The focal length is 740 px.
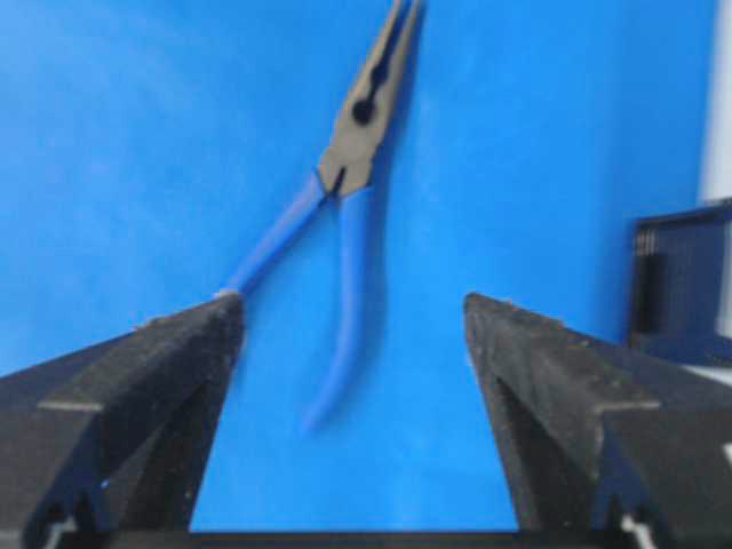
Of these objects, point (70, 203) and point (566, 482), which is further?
point (70, 203)

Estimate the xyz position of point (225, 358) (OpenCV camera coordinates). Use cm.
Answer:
(-2.6, 1.4, 14.2)

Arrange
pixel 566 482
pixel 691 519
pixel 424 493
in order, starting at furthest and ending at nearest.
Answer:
pixel 424 493
pixel 566 482
pixel 691 519

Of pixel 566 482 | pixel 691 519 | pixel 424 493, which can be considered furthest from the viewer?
pixel 424 493

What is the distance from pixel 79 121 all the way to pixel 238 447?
0.14 m

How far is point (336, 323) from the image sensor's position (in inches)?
10.50

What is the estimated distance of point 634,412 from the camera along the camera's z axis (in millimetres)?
87

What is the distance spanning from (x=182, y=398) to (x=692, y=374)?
0.247 ft

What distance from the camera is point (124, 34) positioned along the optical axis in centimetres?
27.7

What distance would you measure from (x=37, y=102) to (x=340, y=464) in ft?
0.58

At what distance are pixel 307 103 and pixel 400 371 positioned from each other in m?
0.10

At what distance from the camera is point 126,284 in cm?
27.4

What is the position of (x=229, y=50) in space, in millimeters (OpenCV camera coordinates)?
(-48, -86, 272)

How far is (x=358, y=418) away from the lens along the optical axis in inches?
10.39

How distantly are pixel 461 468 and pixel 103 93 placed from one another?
0.19m

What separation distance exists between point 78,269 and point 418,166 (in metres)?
0.13

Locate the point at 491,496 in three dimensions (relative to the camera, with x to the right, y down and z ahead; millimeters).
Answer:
(45, 74, 258)

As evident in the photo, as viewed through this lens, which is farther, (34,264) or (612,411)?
(34,264)

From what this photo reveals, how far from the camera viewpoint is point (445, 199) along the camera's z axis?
25.9cm

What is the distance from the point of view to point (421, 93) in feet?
0.85

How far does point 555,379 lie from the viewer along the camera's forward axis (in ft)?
0.33

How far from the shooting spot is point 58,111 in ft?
0.92

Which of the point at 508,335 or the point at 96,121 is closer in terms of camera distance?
the point at 508,335
